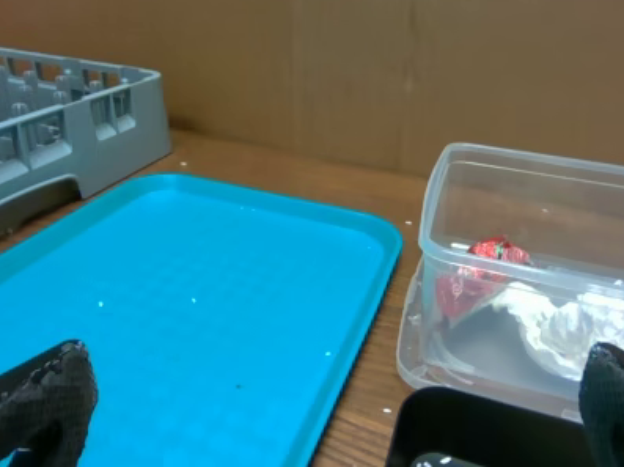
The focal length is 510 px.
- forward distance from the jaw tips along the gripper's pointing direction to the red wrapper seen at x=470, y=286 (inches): 7.0
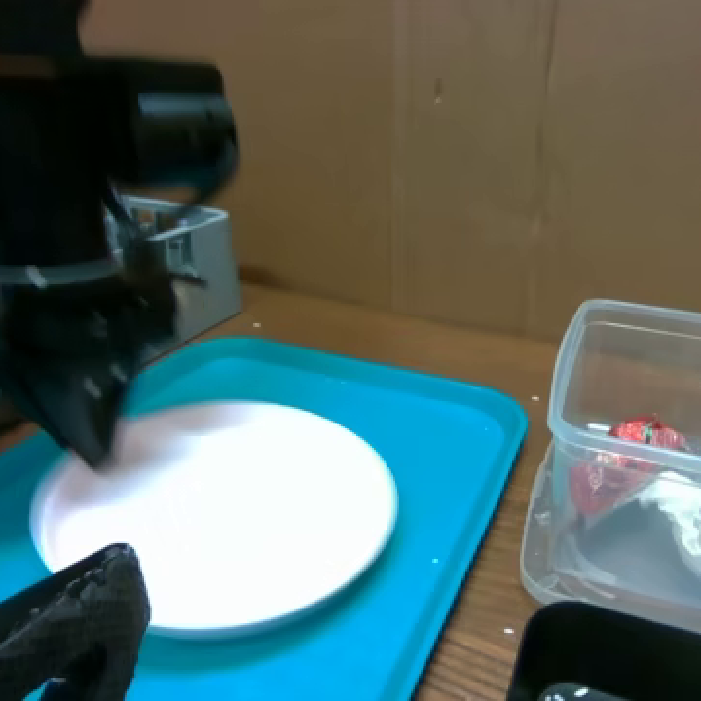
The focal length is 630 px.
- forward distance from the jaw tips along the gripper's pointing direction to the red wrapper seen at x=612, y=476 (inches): 7.0
